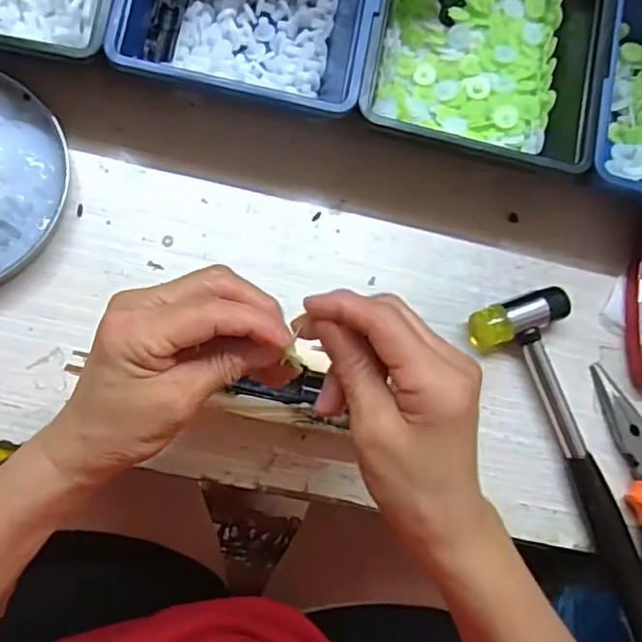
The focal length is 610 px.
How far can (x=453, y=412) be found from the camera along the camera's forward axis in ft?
0.797

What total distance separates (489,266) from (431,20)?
0.557ft

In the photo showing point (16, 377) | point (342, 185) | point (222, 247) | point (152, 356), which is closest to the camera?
point (152, 356)

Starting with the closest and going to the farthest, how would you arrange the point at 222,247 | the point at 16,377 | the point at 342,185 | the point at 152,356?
the point at 152,356 → the point at 16,377 → the point at 222,247 → the point at 342,185

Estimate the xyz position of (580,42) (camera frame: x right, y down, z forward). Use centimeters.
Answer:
(16.6, -18.0, 39.4)

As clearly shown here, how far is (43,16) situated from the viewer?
347 mm

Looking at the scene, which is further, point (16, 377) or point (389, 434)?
point (16, 377)

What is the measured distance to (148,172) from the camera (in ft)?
1.242

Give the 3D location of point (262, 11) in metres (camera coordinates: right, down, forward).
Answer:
(-0.039, -0.209, 0.396)

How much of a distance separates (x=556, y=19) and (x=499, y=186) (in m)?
0.118

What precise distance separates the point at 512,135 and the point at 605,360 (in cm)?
16.0

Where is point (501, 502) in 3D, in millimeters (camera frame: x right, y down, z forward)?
(110, 110, 389)

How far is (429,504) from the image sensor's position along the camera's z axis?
25.2 centimetres

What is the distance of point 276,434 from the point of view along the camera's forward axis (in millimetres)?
361

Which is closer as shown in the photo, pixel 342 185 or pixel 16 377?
pixel 16 377

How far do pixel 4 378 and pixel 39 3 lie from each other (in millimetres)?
226

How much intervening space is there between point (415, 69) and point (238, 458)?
0.907 feet

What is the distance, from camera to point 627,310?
0.421m

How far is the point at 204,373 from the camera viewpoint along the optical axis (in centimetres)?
25.9

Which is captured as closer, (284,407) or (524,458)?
(284,407)

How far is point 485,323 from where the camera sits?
15.18 inches

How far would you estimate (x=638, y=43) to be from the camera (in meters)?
0.444

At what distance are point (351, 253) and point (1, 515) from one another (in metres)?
0.242
